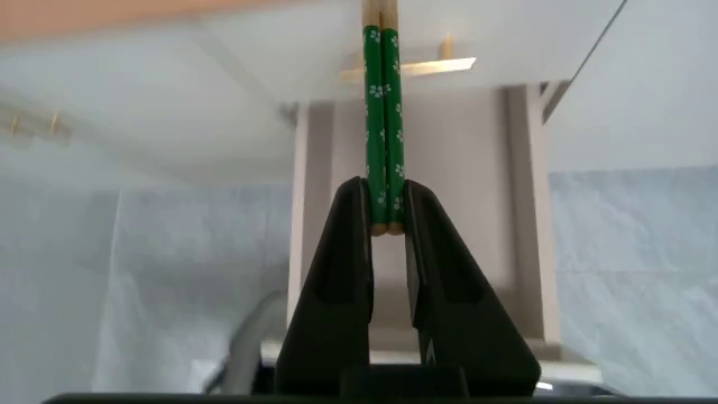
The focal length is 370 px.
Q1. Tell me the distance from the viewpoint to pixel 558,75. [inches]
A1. 16.3in

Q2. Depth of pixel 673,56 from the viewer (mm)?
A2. 377mm

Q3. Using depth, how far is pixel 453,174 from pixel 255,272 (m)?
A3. 0.705m

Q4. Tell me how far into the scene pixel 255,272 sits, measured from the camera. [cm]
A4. 109.2cm

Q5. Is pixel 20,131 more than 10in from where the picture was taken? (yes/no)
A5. yes

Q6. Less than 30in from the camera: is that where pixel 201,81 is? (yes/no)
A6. yes

